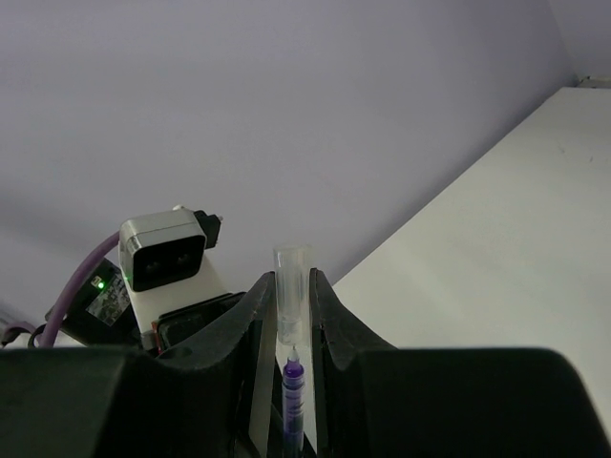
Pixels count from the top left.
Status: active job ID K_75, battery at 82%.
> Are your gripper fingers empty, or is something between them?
Something is between them
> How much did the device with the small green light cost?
I can't tell from the photo
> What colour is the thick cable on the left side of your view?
Purple
> Next, the distance between pixel <354, 39> and the cap at <292, 277>. (Unit: cm)
~55.2 cm
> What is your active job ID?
K_75
